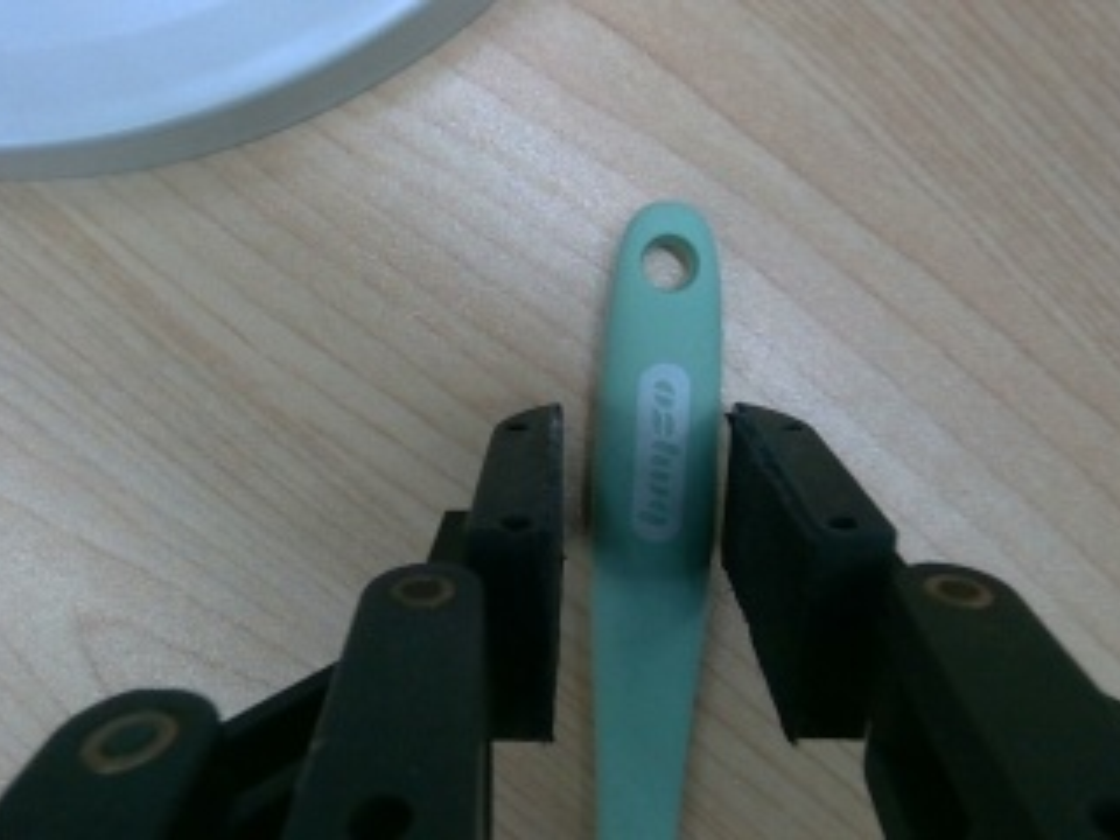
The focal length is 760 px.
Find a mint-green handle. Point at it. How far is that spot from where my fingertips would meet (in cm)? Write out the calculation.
Where the fingertips would meet: pixel (643, 463), depth ≈ 11.2 cm
Mint-green handle: pixel (663, 330), depth ≈ 10.7 cm
Ahead = object depth - fingertip depth = 10.7 - 11.2 = -0.5 cm
Right of the fingertips ≈ 0.2 cm
Down from the fingertips ≈ -1.9 cm
Distance = √(ahead² + right² + down²) = √((-0.5)² + 0.2² + (-1.9)²) = 2.0 cm
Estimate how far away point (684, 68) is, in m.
0.11
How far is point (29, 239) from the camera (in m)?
0.11
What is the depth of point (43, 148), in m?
0.10
